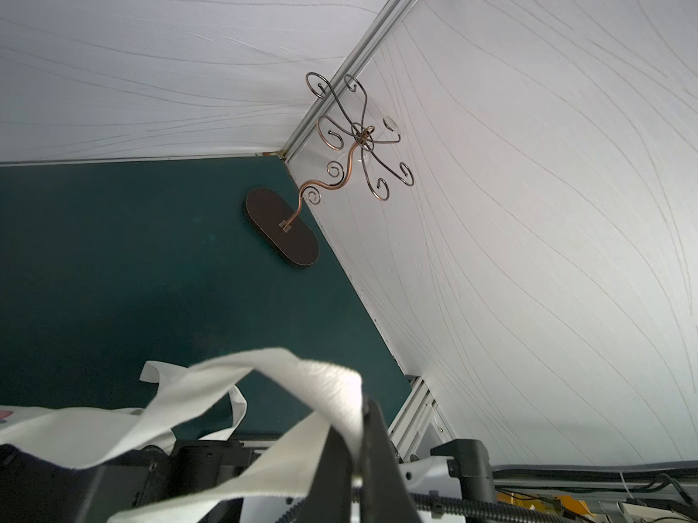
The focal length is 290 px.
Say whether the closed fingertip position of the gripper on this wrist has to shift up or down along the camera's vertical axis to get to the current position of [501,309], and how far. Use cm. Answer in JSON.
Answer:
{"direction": "down", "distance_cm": 5.0}

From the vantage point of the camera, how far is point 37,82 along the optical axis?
0.39m

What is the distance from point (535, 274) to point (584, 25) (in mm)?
397

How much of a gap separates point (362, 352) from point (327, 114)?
585mm

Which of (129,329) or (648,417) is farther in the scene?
(648,417)

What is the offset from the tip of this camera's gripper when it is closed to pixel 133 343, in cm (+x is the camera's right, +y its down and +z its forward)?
(-32.6, 6.8, 35.6)

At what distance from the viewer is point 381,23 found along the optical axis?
24.44 inches

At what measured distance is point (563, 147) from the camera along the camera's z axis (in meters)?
0.50

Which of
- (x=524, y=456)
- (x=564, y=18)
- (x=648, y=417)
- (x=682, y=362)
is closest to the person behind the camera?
(x=564, y=18)

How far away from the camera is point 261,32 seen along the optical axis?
498 millimetres

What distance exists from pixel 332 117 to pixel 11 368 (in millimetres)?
718

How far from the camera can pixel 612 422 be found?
0.57 metres

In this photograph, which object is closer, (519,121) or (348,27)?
(519,121)

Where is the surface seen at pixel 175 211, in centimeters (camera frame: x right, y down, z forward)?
(-33.7, -9.2, 57.7)

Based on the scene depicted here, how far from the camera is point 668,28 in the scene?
1.287 ft

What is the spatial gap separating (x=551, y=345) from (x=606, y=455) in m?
0.24

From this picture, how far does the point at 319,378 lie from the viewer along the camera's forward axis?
9.2 centimetres

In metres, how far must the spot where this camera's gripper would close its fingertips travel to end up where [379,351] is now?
0.71

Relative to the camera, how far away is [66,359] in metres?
0.40

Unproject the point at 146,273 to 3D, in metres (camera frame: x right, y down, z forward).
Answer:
(-0.339, 0.019, 0.502)

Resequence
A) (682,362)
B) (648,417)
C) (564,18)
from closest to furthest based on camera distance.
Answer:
(564,18) → (682,362) → (648,417)

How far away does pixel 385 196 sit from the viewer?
2.440ft

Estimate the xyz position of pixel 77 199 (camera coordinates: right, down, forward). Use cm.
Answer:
(-43.7, -9.4, 48.0)

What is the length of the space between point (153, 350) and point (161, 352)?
1.1cm

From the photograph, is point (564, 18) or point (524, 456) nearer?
point (564, 18)

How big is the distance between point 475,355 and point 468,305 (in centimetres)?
12.5

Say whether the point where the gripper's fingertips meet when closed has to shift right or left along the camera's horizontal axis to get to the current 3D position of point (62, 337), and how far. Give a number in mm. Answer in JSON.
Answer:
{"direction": "left", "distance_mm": 386}
